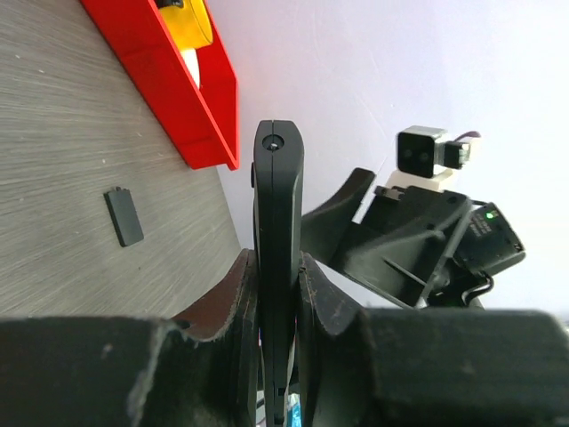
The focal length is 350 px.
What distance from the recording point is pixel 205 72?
70.3 centimetres

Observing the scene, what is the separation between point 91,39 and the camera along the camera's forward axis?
37.7 centimetres

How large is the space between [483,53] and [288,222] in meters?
0.77

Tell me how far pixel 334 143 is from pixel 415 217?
477 millimetres

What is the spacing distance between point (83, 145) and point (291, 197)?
0.31 meters

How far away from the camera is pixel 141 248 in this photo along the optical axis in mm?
379

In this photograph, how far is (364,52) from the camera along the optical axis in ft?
2.29

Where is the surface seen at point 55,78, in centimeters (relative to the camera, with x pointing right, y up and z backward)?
(-20.6, 12.2, -30.8)

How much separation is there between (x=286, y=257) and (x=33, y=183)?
0.25 m

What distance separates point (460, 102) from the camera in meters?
0.70

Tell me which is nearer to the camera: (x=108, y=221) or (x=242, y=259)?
(x=242, y=259)

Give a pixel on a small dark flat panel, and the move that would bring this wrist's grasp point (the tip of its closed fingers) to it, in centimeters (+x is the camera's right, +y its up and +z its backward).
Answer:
(124, 216), offset (-16.0, 1.7, -20.3)

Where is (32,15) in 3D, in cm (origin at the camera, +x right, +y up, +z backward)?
(-21.9, 17.3, -29.9)

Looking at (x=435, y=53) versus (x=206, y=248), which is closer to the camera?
(x=206, y=248)

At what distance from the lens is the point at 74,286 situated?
0.27 m

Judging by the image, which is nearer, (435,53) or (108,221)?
(108,221)

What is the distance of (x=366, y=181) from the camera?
33.4 cm

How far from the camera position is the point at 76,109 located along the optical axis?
1.071 feet
